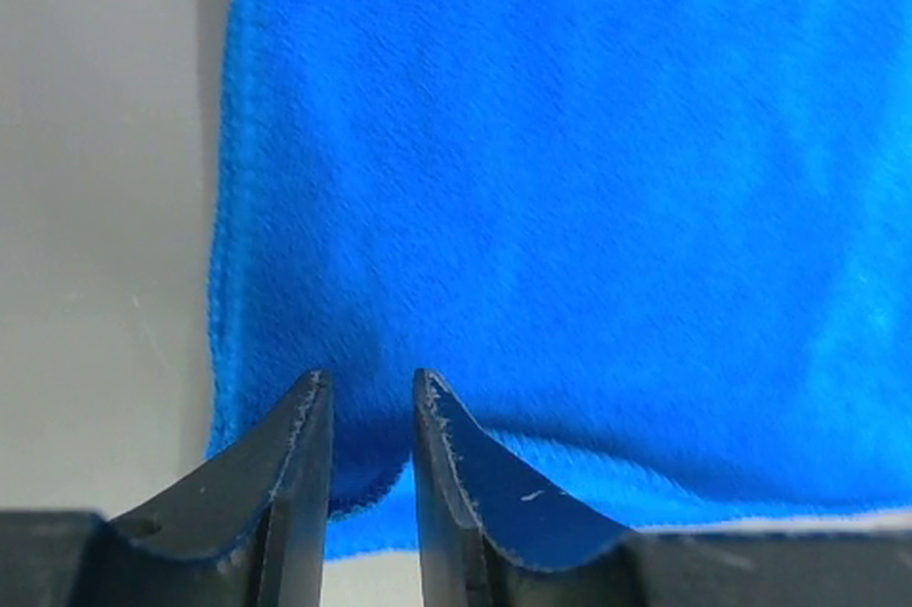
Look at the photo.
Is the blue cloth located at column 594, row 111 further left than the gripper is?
no

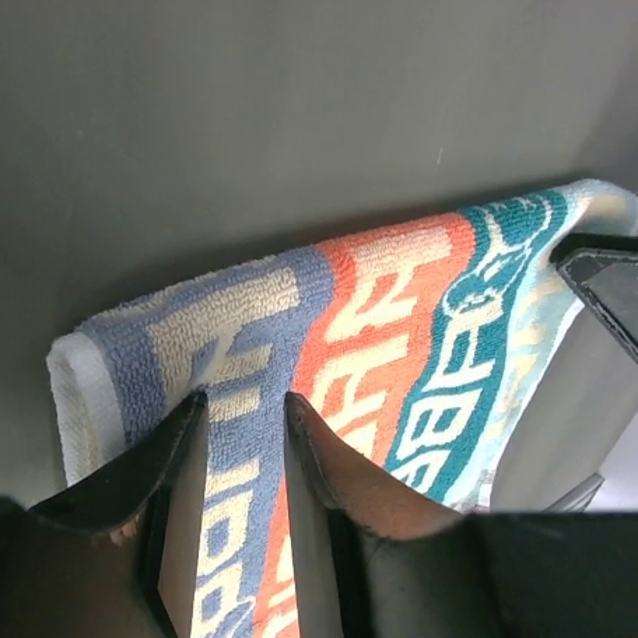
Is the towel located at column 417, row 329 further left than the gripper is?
no

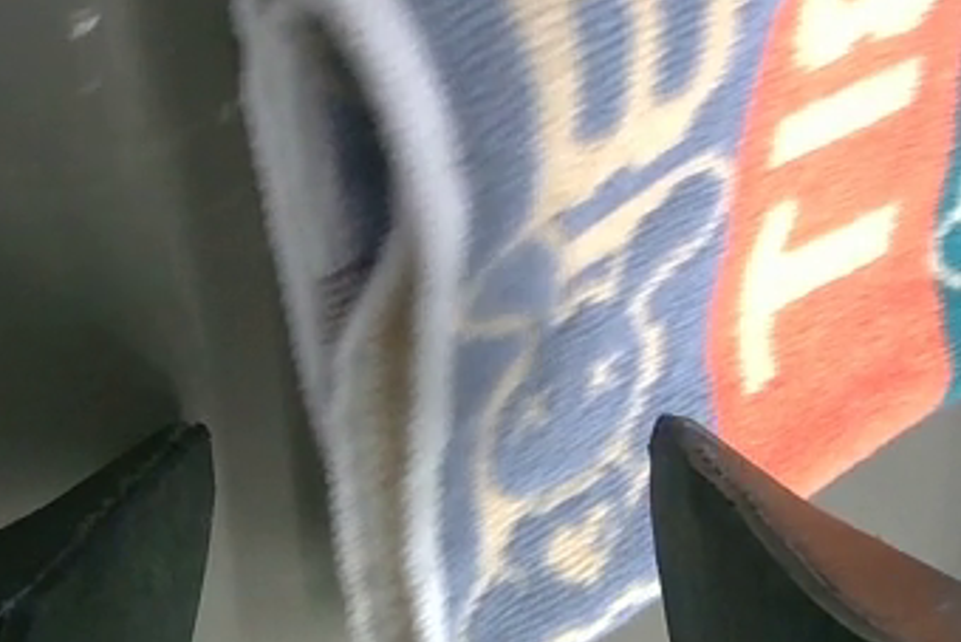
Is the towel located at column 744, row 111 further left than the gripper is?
no

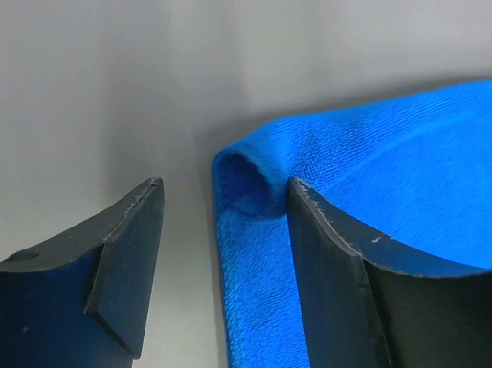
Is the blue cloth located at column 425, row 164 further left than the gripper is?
no

